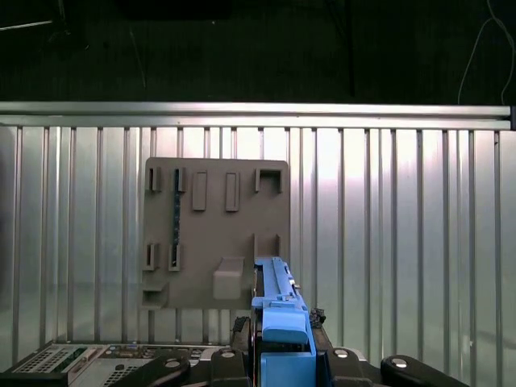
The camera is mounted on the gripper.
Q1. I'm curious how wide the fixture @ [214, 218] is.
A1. 21.0 centimeters

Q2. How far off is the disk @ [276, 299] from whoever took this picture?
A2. 15.4 centimeters

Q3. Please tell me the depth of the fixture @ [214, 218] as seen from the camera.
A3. 45.8 centimeters

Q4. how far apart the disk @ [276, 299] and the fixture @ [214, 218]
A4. 31.3 centimeters

